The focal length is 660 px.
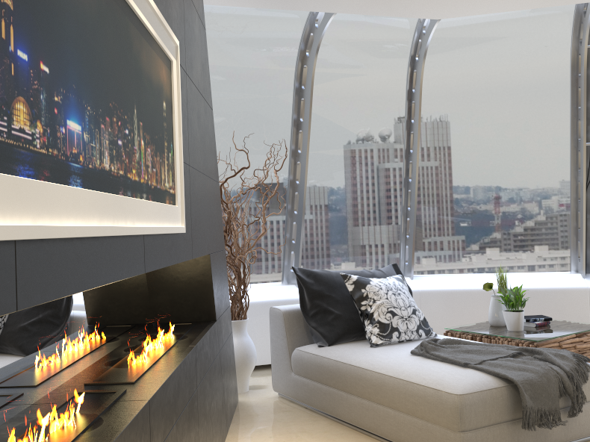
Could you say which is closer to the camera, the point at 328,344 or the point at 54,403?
the point at 54,403

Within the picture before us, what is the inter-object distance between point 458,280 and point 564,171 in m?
1.47

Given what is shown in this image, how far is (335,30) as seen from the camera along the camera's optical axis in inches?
235

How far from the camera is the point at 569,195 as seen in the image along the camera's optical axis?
21.4 ft

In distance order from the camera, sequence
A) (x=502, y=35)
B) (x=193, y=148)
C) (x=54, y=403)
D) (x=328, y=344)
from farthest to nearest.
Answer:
1. (x=502, y=35)
2. (x=328, y=344)
3. (x=193, y=148)
4. (x=54, y=403)

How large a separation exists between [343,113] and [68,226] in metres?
5.24

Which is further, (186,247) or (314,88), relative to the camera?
(314,88)

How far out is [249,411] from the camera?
15.5ft

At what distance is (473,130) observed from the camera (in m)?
6.53

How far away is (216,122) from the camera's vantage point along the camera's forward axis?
600cm

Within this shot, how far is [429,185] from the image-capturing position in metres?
6.78

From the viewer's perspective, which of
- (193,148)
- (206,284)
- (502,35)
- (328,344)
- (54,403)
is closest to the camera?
(54,403)

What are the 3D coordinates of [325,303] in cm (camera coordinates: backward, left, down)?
(-482, -22, 60)

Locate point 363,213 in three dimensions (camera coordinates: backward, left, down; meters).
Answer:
(-6.75, -0.69, -0.07)

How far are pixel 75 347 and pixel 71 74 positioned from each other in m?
1.40

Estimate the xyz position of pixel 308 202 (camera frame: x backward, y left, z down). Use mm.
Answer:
(-6512, -128, -180)

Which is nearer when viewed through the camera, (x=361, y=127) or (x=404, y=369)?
(x=404, y=369)

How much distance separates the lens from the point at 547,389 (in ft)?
11.7

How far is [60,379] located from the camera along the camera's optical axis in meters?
2.35

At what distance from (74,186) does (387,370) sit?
287cm

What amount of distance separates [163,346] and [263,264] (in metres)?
3.47

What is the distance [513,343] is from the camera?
16.1ft

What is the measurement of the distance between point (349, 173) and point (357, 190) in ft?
0.65
